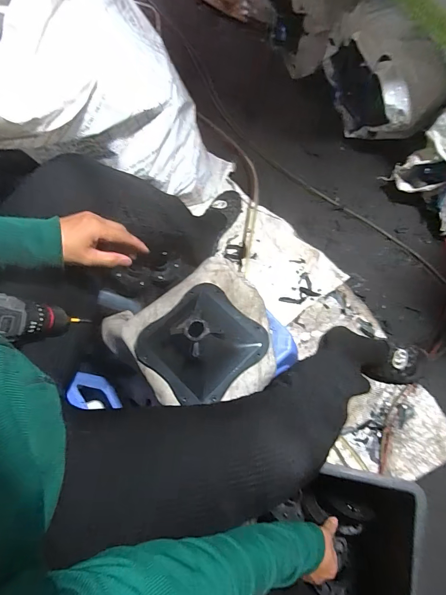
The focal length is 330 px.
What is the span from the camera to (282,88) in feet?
4.357

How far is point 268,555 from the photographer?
383mm

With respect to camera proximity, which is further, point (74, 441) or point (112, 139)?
point (112, 139)

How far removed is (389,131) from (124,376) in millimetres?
1038

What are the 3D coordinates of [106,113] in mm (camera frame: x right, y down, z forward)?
(-215, -348, 675)

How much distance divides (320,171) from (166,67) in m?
0.540

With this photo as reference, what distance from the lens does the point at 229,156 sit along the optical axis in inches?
43.93

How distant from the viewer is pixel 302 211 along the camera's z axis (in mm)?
1015

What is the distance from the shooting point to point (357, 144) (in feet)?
3.574

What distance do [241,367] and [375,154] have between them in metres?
0.918

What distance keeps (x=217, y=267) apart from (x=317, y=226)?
18.61 inches

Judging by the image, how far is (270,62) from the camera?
4.375 feet

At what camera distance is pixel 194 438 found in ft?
1.385

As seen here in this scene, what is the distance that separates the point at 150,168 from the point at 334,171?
23.54 inches

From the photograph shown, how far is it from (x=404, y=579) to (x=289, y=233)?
0.809 metres

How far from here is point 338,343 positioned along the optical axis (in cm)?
75.3

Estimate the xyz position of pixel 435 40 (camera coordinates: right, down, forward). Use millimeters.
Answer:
(517, -615, 790)

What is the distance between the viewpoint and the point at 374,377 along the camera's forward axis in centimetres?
76.8

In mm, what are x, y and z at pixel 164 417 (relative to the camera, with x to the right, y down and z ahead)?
(-76, 165, 445)

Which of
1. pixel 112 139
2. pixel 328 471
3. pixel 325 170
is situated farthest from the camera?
pixel 325 170

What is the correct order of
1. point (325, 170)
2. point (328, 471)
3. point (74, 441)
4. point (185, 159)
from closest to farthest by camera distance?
point (74, 441), point (328, 471), point (185, 159), point (325, 170)

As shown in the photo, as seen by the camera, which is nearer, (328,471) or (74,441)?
(74,441)

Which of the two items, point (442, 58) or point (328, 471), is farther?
point (442, 58)
